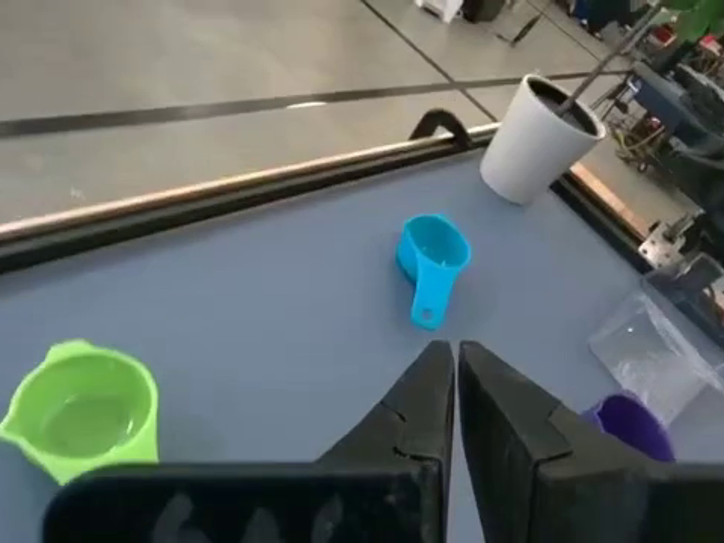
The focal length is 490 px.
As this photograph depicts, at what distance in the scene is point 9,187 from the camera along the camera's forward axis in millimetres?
1484

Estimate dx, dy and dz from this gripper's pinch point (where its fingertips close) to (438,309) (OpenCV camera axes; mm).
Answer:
(52, 16, 353)

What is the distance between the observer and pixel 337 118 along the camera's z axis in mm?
2406

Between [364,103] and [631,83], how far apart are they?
1.702 metres

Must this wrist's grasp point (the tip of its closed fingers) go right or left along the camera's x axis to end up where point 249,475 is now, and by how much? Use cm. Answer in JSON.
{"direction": "left", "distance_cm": 2.9}

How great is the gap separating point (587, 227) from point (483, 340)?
1.200 feet

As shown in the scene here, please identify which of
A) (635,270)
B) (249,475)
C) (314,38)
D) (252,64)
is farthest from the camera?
(314,38)

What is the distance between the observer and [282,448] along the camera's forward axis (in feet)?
1.205

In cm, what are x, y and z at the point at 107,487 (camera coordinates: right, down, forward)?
(-1.8, 1.6, 3.7)

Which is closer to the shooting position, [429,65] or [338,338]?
[338,338]

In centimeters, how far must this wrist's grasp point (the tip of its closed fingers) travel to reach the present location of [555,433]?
4.5

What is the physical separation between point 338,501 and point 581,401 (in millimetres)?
515

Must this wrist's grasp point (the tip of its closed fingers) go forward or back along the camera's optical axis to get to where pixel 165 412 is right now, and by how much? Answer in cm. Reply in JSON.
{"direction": "forward", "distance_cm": 25.0}

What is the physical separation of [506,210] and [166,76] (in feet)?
6.204

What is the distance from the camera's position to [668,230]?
0.782 metres

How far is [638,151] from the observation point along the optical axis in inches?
131.56

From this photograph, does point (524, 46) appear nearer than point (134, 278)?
No

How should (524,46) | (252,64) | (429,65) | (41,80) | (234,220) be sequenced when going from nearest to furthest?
(234,220) < (41,80) < (252,64) < (429,65) < (524,46)

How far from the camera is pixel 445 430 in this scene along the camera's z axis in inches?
2.58

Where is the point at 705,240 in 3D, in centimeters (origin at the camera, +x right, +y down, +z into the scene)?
(49.6, -4.5, 65.7)

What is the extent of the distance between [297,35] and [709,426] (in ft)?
9.340

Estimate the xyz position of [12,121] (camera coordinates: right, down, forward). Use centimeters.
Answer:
(-109.5, -47.3, 165.1)

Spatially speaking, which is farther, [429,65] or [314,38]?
[429,65]

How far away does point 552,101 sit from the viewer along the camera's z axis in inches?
25.57

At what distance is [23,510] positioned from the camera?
297 mm

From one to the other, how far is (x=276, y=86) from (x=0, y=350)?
2.230 m

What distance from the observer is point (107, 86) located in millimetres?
1921
